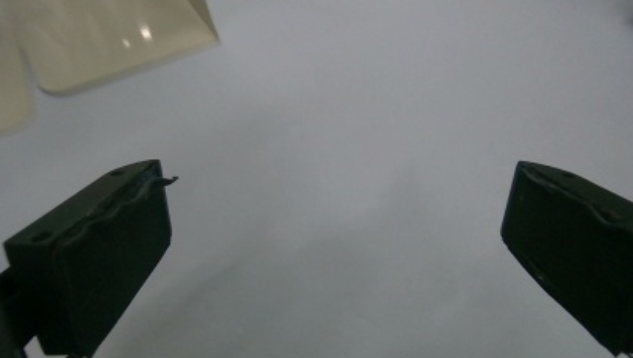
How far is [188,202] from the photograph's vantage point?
0.132 metres

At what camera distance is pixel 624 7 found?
9.26 inches

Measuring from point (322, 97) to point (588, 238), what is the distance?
124 millimetres

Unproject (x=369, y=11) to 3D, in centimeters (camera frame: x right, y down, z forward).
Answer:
(3.2, -10.2, 20.5)

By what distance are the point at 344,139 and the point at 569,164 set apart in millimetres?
107

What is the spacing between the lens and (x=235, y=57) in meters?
0.174

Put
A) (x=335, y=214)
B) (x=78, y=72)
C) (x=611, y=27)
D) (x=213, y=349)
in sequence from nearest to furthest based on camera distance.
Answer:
(x=213, y=349) < (x=335, y=214) < (x=78, y=72) < (x=611, y=27)

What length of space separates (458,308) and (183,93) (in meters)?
0.148

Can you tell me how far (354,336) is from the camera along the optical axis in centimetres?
11.4

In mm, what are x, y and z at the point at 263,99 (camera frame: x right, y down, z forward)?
(-25, -38, 162)

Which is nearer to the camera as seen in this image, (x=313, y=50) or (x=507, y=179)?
(x=507, y=179)

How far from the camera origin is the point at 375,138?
6.15 inches

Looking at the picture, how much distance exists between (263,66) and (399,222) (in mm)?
103

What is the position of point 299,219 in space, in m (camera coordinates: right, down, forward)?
(-0.007, 0.016, 0.133)

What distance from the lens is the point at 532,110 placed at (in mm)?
173

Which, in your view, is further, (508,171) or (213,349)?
(508,171)

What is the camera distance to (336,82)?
0.564 feet

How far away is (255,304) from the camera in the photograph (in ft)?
0.381

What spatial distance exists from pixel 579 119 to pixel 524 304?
107 millimetres

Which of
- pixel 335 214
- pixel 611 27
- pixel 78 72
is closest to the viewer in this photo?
pixel 335 214

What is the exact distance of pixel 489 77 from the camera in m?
0.182

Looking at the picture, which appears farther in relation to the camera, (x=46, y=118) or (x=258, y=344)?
(x=46, y=118)
